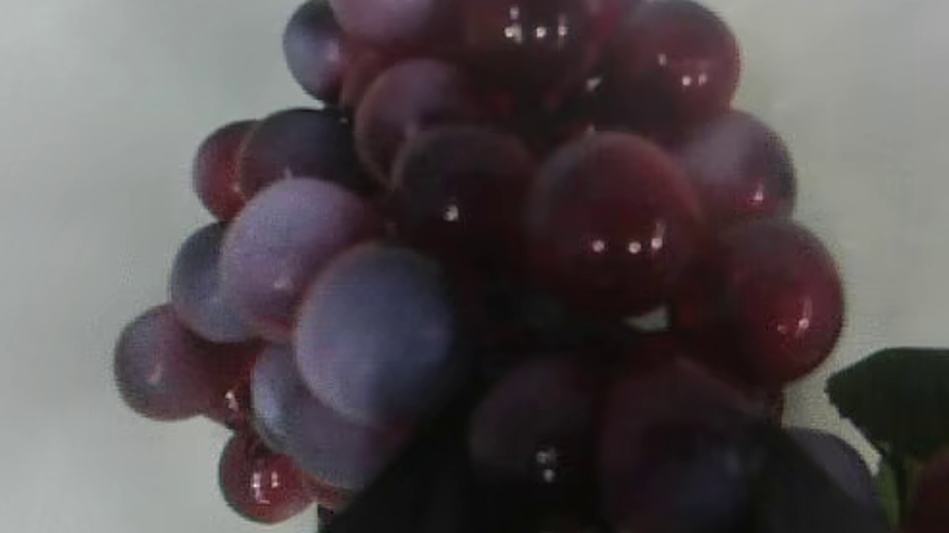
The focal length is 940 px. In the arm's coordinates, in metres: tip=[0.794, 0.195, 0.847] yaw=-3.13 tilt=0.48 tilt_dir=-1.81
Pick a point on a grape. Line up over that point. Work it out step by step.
Grape: pixel (303, 222)
Spot straight below the gripper: (597, 441)
Gap right in the image ≈ -0.035 m
Gap up in the image ≈ 0.026 m
Image right, in the arm's axes = (cos(yaw), sin(yaw)) = (cos(-3.13), sin(-3.13)) = (-1.000, -0.012)
Image up, in the arm's axes = (-sin(yaw), cos(yaw)) = (0.012, -1.000)
Move = gap right * image right + gap up * image up = -0.035 * (-1.000, -0.012) + 0.026 * (0.012, -1.000) = (0.035, -0.026) m
Target = tip + move = (0.794, 0.195) + (0.035, -0.026) = (0.829, 0.169) m
Distance to move = sqrt(0.035^2 + (-0.026)^2) = 0.044 m
Lined up before the move (within 0.02 m)? 0.044 >= 0.02, so no
